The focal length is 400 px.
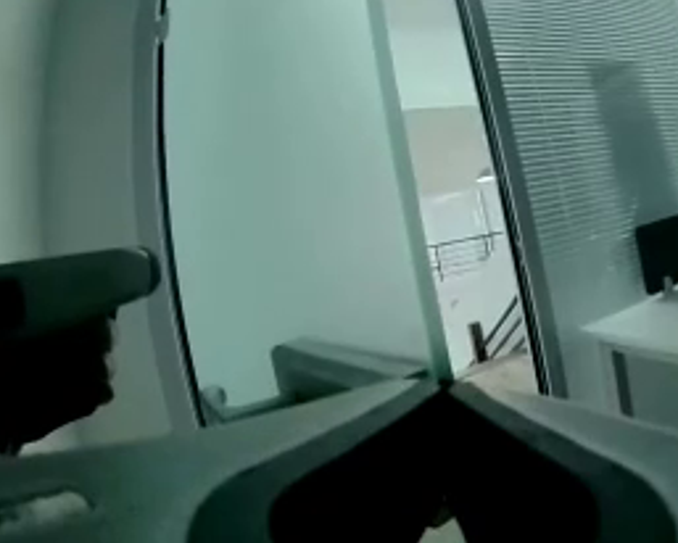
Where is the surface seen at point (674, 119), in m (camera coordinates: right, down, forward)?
(1.237, -0.524, 1.050)

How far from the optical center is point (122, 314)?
2.824ft

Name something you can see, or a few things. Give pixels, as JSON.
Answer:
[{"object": "door", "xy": [259, 83]}]

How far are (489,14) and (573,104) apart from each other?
399 millimetres

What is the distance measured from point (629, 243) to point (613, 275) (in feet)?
0.419

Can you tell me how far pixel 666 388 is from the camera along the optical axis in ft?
3.299

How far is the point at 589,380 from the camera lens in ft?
3.371

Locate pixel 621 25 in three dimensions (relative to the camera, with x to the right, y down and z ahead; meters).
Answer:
(1.022, -0.897, 1.019)

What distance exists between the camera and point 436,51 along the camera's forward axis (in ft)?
3.322

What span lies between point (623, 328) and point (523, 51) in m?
0.881

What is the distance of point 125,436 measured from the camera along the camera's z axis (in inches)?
34.03

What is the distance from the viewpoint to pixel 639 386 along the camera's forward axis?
98.9cm

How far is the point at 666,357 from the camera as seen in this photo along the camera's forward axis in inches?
27.40

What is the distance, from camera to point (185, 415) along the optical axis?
0.885 meters

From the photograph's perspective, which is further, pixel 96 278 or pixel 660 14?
pixel 660 14

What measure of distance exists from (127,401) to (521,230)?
102.1cm

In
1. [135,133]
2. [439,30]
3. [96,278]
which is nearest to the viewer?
[96,278]

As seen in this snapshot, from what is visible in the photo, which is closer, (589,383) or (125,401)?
(125,401)
